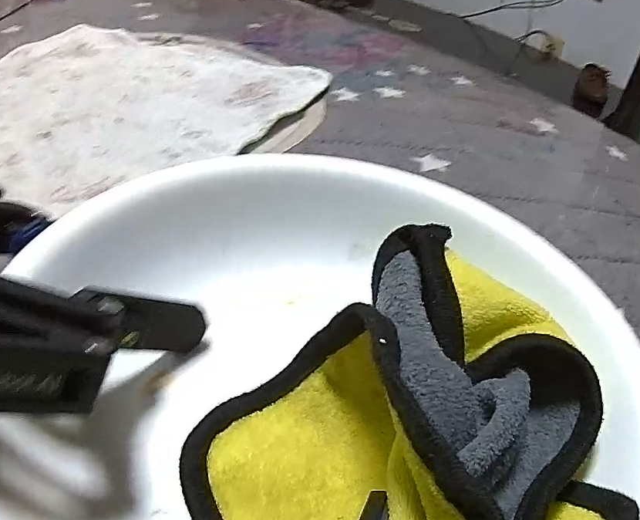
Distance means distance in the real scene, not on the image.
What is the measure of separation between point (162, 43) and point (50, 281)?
14.75 inches

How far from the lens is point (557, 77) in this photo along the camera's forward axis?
6.208ft

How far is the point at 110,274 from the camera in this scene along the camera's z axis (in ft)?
0.69

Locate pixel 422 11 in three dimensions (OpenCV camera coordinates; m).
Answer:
(0.391, -1.081, 2.283)

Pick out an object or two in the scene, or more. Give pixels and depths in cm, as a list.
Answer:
- pale patterned towel (94,93): 39.9 cm
- wide white bowl (242,216): 24.3 cm

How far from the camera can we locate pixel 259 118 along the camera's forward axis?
0.38 m

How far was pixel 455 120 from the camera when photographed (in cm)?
42.2

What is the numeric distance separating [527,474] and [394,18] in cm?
221.1

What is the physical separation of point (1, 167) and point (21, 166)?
15mm

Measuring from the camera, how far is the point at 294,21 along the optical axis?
23.13 inches

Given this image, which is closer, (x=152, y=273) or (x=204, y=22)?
(x=152, y=273)

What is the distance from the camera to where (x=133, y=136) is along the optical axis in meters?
0.35

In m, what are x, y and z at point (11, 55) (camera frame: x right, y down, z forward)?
(-0.288, -0.196, 0.451)

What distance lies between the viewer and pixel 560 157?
40.4 centimetres

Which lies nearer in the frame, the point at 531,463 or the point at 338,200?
the point at 531,463

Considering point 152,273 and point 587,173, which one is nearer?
point 152,273

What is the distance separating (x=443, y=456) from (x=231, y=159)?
0.17 meters

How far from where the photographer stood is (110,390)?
7.37 inches
